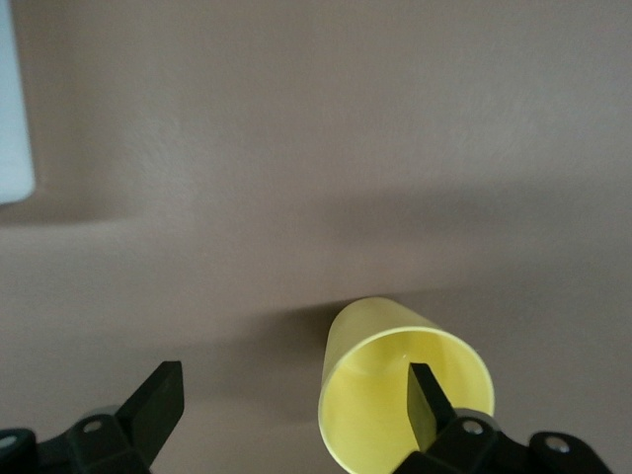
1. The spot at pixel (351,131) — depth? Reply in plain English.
Looks like 22.6 cm.
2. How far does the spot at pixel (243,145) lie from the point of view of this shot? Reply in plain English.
Maybe 22.4 cm.
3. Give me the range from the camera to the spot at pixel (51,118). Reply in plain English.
Close to 21.6 cm.
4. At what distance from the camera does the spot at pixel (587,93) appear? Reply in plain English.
Roughly 23.0 cm from the viewpoint.
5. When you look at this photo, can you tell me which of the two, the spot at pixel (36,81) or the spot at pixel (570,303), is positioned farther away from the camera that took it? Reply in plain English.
Probably the spot at pixel (570,303).
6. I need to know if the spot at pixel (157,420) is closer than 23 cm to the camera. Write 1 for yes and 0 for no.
1
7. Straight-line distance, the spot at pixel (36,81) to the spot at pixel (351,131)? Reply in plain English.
I get 18.0 cm.
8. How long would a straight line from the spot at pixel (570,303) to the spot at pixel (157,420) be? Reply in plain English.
Somewhere around 24.8 cm.
